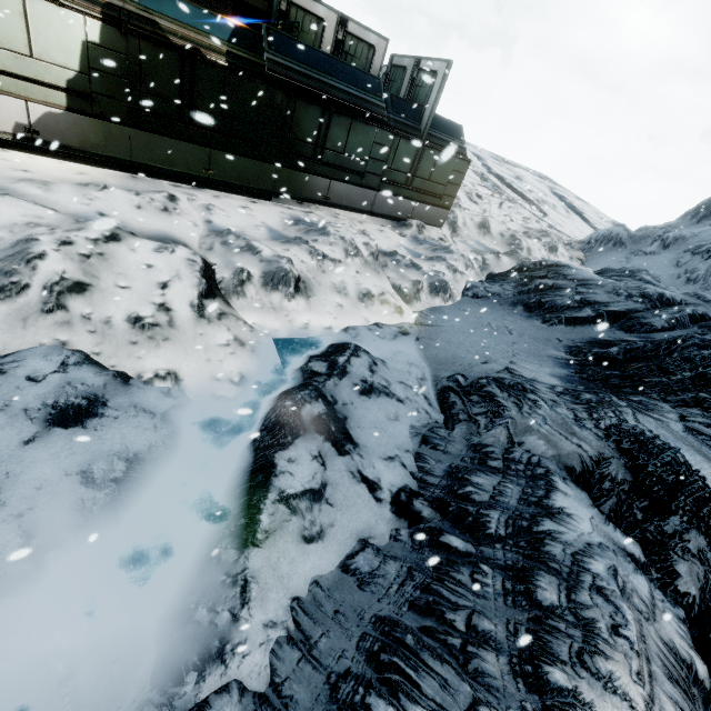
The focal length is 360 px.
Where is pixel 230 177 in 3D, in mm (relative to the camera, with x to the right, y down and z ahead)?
(-3499, -4992, 9953)

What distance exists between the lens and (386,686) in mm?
2609

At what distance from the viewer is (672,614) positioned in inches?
124

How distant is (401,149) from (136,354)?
10.6 metres

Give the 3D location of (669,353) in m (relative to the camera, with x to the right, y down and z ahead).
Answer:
(6.39, -0.03, 7.24)

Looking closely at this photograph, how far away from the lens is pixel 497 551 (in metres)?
3.53

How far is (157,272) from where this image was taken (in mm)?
5895

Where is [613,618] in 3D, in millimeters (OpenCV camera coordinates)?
(2008, 2043, 2764)

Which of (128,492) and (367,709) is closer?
(367,709)

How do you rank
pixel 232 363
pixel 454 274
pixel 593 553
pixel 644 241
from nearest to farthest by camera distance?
pixel 593 553 → pixel 232 363 → pixel 454 274 → pixel 644 241

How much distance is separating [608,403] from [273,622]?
5563 millimetres

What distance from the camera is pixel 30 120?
7590mm

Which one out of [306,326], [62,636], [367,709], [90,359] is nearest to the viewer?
[367,709]

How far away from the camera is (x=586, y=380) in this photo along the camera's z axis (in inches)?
277

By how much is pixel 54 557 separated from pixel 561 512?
4.93 meters

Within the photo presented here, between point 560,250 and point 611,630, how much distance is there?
22.7 metres

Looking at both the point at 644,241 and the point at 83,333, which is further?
the point at 644,241

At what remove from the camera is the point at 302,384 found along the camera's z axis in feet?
18.1

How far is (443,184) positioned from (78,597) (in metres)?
14.5

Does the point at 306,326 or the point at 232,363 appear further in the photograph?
the point at 306,326

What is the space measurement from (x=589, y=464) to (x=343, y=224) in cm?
926

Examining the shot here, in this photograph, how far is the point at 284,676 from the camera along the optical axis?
273cm

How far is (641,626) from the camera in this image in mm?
2883
